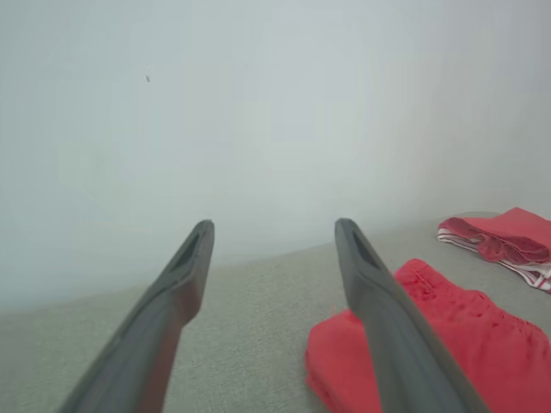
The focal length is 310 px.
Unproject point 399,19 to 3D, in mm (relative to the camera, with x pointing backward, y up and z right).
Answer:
(-553, 342, 227)

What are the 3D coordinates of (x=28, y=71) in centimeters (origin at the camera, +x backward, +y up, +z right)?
(-37.1, 17.2, -31.4)

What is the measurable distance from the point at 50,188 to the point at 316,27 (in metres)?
0.480

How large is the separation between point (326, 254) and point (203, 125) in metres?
0.276

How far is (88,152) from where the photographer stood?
426 millimetres

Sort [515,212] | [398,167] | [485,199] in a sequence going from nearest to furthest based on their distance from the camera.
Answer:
[515,212]
[398,167]
[485,199]

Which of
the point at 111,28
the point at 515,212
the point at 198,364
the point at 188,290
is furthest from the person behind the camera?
the point at 515,212

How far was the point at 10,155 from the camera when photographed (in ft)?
1.276

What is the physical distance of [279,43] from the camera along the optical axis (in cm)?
48.5

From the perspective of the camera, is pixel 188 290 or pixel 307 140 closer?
pixel 188 290

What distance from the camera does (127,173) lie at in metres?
0.455

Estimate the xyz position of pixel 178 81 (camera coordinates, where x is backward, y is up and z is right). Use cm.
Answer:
(-44.5, 18.5, -14.3)

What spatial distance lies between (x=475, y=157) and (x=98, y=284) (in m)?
0.889

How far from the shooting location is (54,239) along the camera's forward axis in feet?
1.446

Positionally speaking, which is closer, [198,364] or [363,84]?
[198,364]

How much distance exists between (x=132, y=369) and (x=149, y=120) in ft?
1.468

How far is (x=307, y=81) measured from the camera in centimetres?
52.4

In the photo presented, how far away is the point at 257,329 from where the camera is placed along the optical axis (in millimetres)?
292

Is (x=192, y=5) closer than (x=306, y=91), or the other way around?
(x=192, y=5)

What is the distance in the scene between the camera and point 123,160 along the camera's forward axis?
44.7 cm

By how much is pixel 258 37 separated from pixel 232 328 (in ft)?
1.385

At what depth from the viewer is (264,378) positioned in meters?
0.241

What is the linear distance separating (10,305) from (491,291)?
678 mm
